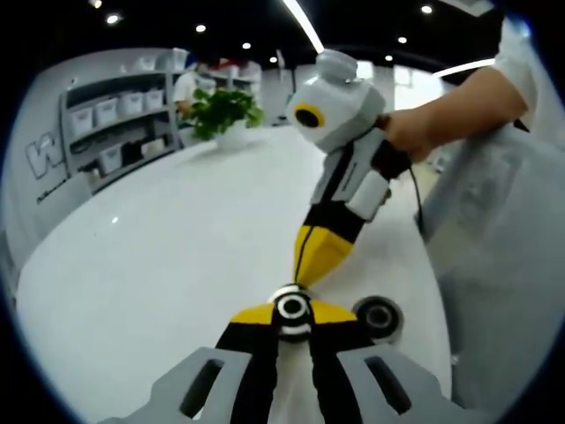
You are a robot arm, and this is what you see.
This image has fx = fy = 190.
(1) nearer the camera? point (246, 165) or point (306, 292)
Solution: Point (306, 292).
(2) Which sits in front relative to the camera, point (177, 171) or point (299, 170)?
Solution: Point (299, 170).
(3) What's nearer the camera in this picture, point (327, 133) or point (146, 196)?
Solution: Point (327, 133).
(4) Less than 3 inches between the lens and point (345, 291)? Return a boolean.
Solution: False
